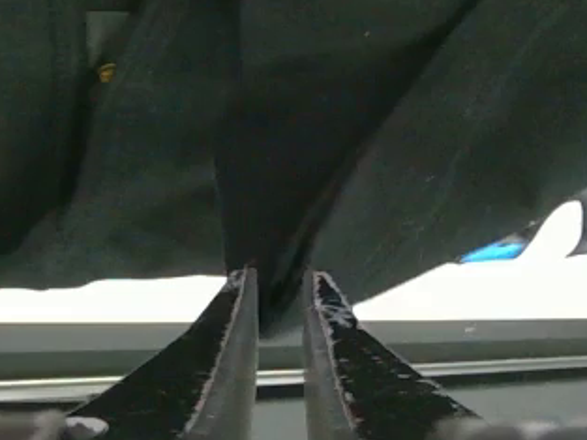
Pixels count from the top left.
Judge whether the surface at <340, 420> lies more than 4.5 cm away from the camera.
Yes
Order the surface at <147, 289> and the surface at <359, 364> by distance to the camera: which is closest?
surface at <359, 364>
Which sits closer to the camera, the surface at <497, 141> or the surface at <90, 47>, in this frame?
surface at <90, 47>
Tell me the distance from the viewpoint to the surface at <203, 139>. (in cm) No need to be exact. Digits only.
24
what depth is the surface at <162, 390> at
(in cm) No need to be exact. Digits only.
9
